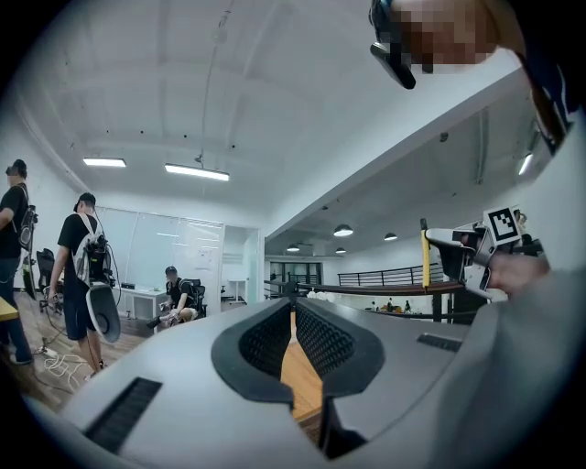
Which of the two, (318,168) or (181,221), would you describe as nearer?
(318,168)

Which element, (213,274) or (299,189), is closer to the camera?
(299,189)

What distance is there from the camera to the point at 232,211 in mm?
3694

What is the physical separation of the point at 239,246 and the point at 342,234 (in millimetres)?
3107

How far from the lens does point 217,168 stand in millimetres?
3219

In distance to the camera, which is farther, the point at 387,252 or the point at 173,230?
the point at 387,252

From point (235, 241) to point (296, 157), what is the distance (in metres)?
2.907

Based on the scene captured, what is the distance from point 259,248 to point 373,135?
346.1cm

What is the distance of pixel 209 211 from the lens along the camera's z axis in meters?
3.382

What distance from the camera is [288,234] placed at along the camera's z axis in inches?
288.25

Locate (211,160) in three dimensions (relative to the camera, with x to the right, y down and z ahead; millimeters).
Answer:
(-2070, -1842, 2971)

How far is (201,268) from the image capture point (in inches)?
115.93

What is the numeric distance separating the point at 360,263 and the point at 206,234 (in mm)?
7674

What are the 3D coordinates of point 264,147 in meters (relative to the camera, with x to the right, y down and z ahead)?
(-0.667, -1.989, 2.883)

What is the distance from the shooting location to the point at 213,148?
2674 millimetres

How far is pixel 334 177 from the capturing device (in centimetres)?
171.8

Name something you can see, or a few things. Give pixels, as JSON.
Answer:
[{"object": "knife", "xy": [426, 250]}]

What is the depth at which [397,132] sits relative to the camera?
0.962 metres
